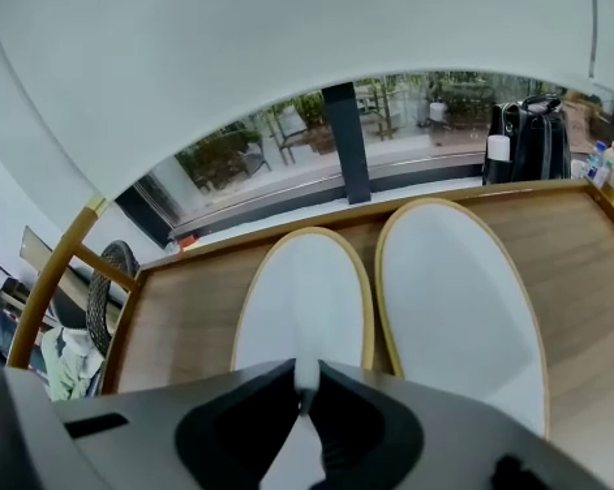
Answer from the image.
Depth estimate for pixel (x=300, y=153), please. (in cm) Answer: Approximately 79.7 centimeters.
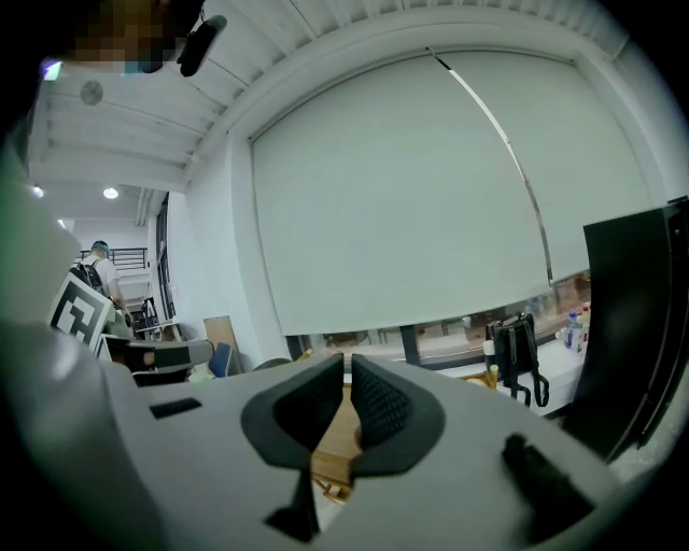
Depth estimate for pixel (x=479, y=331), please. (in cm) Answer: Approximately 93.4 centimeters.
